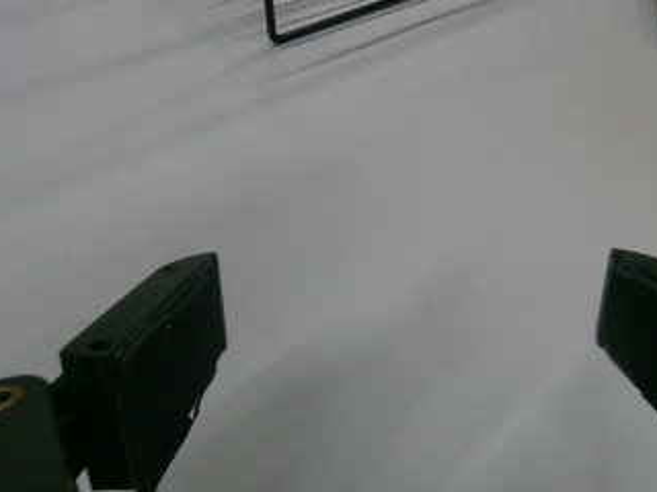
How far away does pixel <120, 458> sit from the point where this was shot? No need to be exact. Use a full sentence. Pixel <120, 458> sits 0.07 m from the camera.
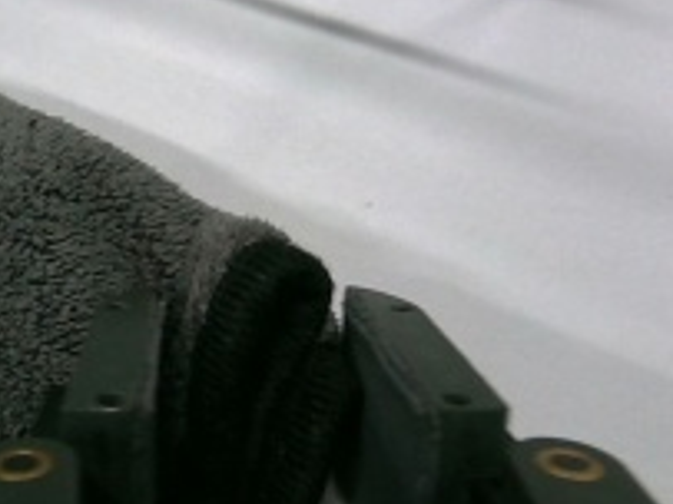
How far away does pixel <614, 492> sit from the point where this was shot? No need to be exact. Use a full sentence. Pixel <614, 492> sits 0.07 m from the camera.
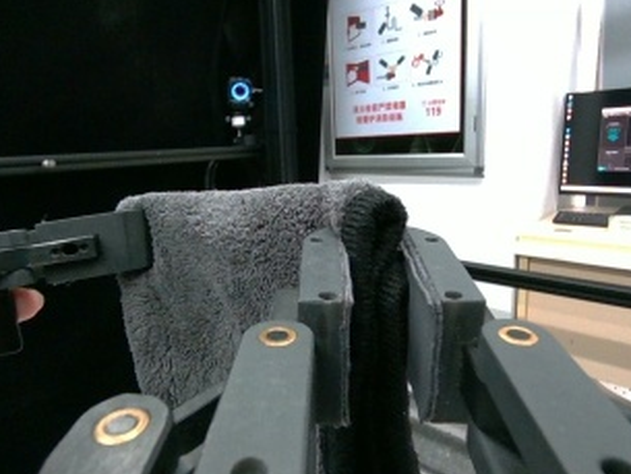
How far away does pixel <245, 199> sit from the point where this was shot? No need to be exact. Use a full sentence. Pixel <245, 199> sits 0.15 m from the camera.
